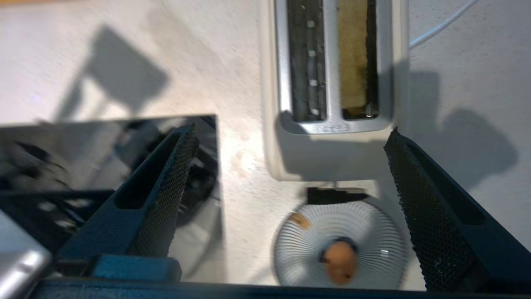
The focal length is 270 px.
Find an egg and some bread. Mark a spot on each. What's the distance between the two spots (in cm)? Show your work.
Egg: at (340, 259), depth ≈ 36.6 cm
Bread: at (352, 62), depth ≈ 22.4 cm
Offset in the image plane ≈ 22.7 cm
Depth offset = 36.6 - 22.4 = 14.2 cm
Distance = √(offset in the image plane² + depth offset²) = √(22.7² + 14.2²) = 26.8 cm
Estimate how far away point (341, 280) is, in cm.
36.6
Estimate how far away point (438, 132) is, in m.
0.371
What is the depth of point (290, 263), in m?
0.396
